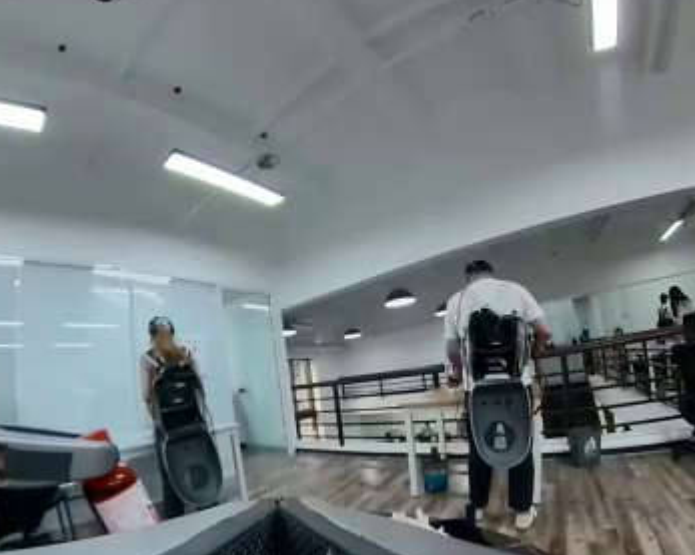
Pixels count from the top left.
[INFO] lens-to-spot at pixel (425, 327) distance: 6.55 m
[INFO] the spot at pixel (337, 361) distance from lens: 6.61 m
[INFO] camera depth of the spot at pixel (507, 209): 3.11 m
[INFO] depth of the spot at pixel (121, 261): 2.63 m
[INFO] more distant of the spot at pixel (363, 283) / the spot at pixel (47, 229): the spot at pixel (363, 283)
